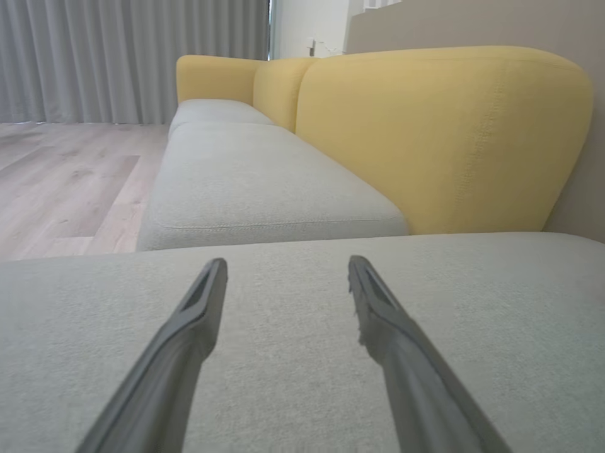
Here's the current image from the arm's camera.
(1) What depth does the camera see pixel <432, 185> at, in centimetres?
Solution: About 68.9 cm.
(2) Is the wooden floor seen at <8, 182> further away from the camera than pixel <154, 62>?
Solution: no
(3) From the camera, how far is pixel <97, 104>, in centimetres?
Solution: Approximately 310.0 cm.
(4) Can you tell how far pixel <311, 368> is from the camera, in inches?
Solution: 9.3 in from the camera.
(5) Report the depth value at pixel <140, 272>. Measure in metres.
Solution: Around 0.342 m.
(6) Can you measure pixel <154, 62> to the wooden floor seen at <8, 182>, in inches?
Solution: It comes to 86.3 in.
